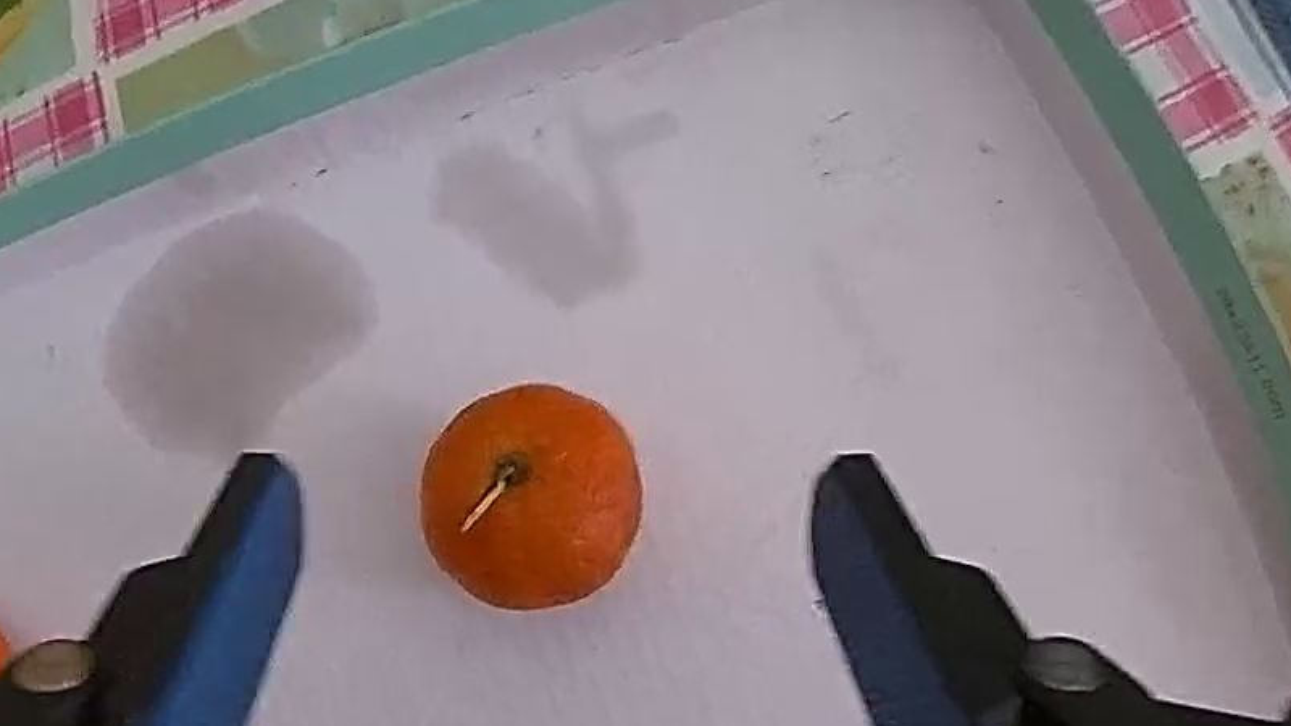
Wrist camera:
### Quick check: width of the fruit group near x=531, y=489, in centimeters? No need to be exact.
3 centimeters

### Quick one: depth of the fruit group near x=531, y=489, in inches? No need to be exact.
5 inches

